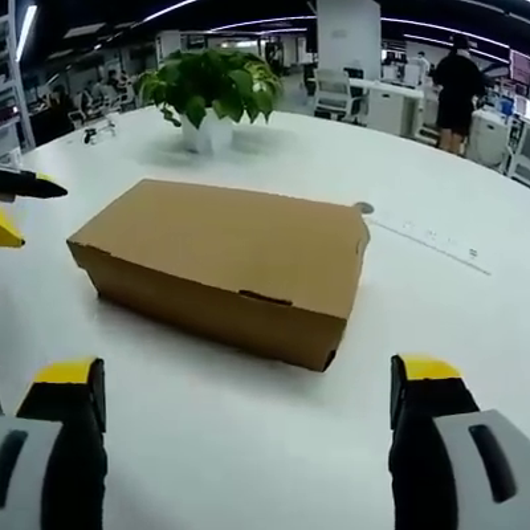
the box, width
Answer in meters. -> It's about 0.165 m across.
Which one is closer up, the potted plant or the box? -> I'd say the box.
